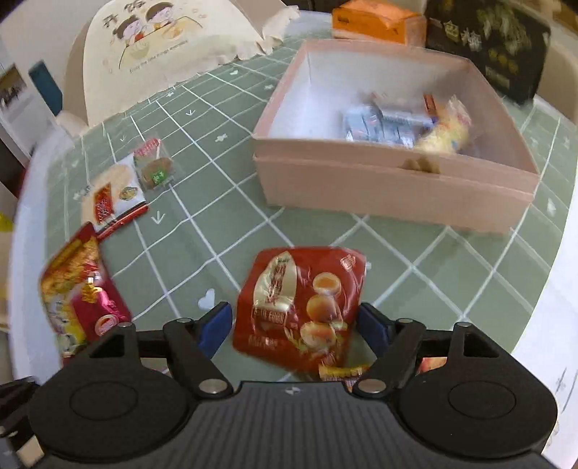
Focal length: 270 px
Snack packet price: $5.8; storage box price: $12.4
<question>What's the depth to the surface at (185, 259), in centimeters? Return JSON.</question>
<answer>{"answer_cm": 19.4}</answer>
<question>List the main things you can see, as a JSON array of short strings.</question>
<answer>["open pink box with small packets inside", "red packet with round egg-like pictures", "other small snack packets", "green table with crossing lines", "cream chair cover with a cartoon print", "orange box", "black gripper fingers"]</answer>
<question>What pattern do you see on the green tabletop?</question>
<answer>The green tabletop has a grid of pale crossing lines that form diamond-like checks.</answer>
<question>I need to know which of the surface at (329, 31) and the pink box near (394, 184) is farther from the camera. Return JSON.</question>
<answer>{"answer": "surface at (329, 31)"}</answer>
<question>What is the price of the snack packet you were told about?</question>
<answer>The snack packet costs $5.8.</answer>
<question>In terms of distance to the camera, which is greater: the surface at (467, 264) or the surface at (201, 100)? Return JSON.</question>
<answer>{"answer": "surface at (201, 100)"}</answer>
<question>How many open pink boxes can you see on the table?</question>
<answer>There is one open pink box on the table.</answer>
<question>How much is the distance from the pink box near (394, 184) to the red egg packet near (300, 307), in centimeters? Return JSON.</question>
<answer>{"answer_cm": 9.4}</answer>
